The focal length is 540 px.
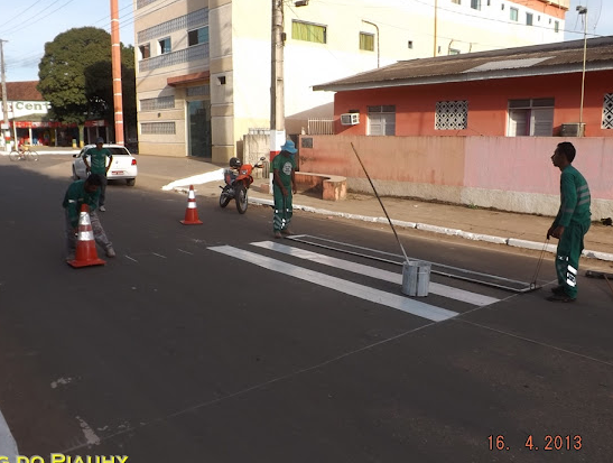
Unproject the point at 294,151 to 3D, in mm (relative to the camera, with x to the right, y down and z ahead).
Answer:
(-234, -1504, 10192)

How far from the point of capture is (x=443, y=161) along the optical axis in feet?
47.5

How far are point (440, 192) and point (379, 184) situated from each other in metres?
2.21

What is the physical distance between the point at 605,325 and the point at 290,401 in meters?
3.76

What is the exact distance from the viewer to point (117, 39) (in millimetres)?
33905

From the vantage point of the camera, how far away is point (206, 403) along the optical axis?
4015 mm

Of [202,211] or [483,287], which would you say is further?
[202,211]

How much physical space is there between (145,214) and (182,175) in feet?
34.7

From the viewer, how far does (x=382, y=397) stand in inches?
164

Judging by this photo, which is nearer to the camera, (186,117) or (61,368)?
(61,368)

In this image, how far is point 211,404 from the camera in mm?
3999

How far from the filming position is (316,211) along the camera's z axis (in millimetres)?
14044

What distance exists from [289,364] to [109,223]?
26.4ft

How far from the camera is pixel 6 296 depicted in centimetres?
647

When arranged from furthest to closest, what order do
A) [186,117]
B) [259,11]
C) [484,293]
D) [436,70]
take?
[186,117]
[259,11]
[436,70]
[484,293]

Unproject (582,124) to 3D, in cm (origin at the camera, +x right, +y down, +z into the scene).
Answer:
(684, -265, 1358)

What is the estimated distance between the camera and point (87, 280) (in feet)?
23.5

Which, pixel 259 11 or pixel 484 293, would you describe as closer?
pixel 484 293

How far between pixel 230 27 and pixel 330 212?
15922 millimetres

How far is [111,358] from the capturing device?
4.75 metres

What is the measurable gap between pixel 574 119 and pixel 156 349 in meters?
13.3

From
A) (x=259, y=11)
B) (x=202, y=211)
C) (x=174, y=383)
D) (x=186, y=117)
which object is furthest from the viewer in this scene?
(x=186, y=117)

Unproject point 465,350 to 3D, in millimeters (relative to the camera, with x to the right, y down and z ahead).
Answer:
(1485, 1109, 5114)
